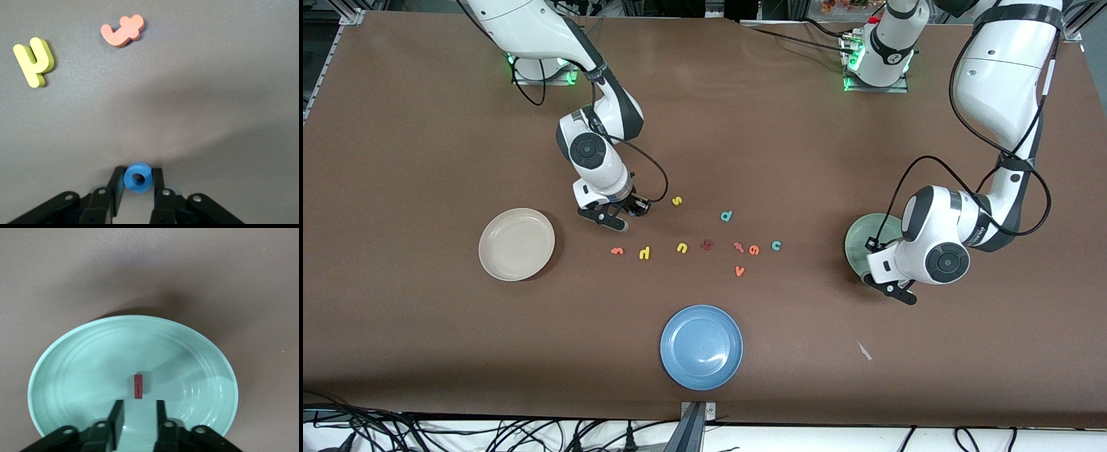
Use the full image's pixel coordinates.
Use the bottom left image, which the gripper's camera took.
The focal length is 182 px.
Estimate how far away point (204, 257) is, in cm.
14.5
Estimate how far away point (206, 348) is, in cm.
15.4
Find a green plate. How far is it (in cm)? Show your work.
Location: (69, 367)
Endpoints: (28, 383), (237, 383)
Size in the image = 237 - 28 = 209 px
Real size ~ 18.3 cm
Distance = focal length * real size / size in the image = 182 * 18.3 / 209 = 15.9 cm
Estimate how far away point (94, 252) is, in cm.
14.0
